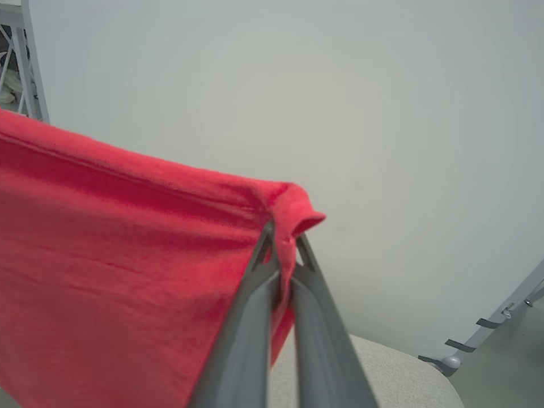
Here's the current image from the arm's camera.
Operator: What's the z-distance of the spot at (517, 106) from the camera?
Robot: Approximately 349 mm
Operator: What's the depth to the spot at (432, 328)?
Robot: Approximately 567 mm
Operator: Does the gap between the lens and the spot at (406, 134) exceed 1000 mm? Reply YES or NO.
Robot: NO
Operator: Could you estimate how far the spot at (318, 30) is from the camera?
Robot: Approximately 386 mm
